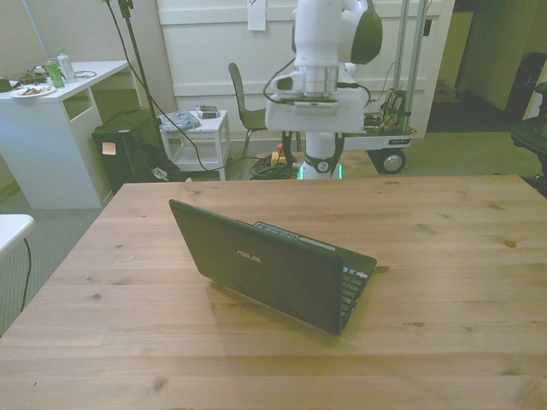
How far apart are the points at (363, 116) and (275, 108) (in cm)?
17.4
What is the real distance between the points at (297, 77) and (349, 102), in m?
0.112
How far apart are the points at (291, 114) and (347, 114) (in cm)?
11.1
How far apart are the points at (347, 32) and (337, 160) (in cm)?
24.7
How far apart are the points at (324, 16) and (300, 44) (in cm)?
6.2
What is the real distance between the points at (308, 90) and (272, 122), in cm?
10.0
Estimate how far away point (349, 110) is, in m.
0.654
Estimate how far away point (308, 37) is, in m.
0.587
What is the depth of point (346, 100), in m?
0.644
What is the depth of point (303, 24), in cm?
58.5
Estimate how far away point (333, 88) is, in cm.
62.4
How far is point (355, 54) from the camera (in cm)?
66.7
